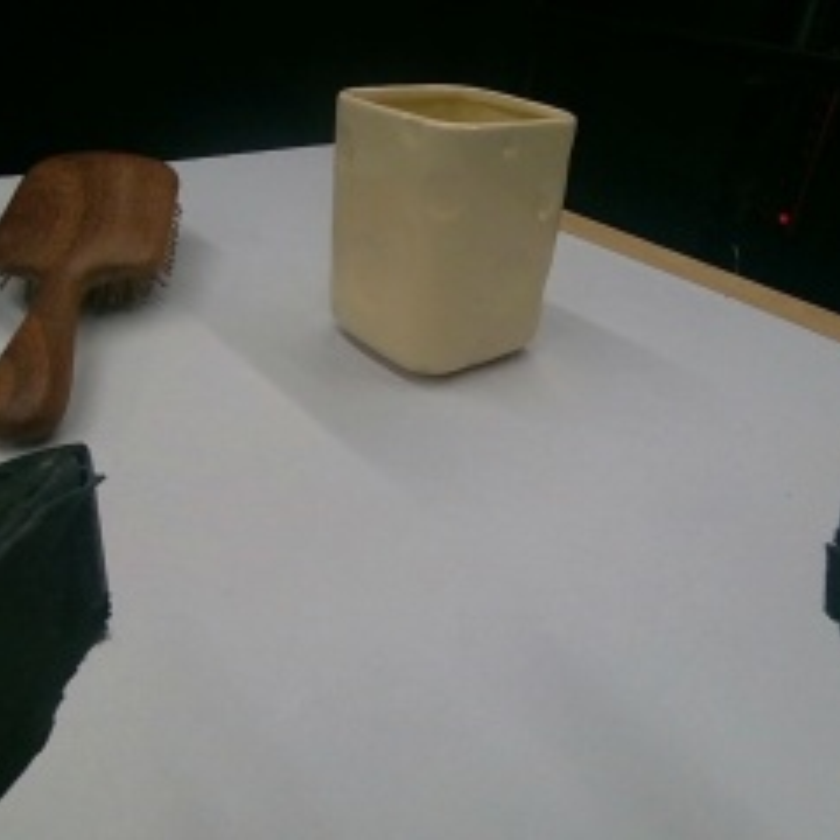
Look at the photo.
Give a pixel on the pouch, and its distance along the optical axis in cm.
I don't see the pouch anywhere in the frame.
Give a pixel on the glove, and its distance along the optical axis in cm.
I'd need a view that shows the glove, and this one doesn't.
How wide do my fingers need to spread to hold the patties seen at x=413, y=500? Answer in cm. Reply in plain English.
I can't find the patties in this picture.
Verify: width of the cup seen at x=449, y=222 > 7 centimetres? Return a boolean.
true
